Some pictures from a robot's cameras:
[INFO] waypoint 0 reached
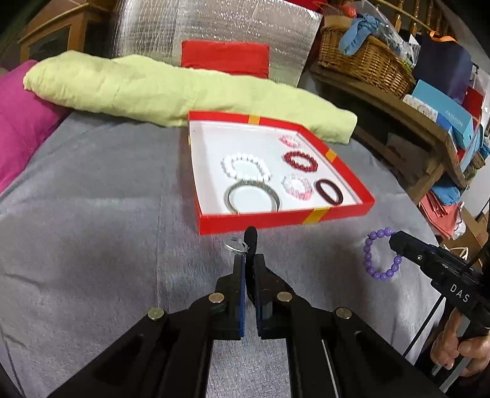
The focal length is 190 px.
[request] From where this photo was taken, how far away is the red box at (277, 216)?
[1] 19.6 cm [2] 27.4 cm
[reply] 1
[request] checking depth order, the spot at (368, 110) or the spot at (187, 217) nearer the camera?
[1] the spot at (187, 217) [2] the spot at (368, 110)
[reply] 1
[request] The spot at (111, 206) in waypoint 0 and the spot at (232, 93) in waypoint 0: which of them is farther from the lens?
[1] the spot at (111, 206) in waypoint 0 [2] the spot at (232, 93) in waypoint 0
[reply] 2
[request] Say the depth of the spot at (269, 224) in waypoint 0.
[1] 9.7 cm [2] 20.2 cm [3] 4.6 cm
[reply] 2
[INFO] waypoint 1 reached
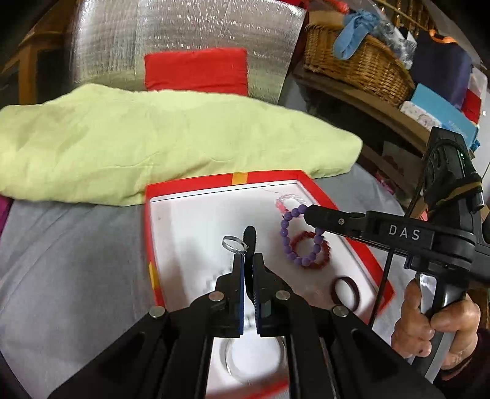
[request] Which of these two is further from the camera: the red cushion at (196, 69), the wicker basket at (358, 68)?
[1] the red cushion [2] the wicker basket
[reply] 1
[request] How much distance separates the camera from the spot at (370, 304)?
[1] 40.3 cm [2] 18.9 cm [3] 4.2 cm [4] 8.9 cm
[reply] 2
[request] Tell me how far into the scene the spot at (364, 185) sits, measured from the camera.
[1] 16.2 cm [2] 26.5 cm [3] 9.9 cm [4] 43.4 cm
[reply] 4
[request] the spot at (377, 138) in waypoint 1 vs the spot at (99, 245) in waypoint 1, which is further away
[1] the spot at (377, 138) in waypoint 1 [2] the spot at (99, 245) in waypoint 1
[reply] 1
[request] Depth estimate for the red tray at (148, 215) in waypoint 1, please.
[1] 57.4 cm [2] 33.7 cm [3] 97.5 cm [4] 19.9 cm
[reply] 4
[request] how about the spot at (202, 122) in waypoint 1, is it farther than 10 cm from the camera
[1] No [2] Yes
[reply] 2
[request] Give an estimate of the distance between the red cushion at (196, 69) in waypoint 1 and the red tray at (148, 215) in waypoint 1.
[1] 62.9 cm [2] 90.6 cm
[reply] 1
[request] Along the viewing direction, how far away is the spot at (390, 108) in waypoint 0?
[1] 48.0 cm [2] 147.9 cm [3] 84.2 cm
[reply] 1
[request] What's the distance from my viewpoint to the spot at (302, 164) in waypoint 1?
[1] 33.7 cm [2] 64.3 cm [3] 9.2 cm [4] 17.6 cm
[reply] 1
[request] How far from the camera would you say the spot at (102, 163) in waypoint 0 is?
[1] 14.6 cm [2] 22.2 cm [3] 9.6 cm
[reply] 2
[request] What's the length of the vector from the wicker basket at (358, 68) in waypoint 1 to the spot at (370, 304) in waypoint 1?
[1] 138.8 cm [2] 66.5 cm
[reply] 2
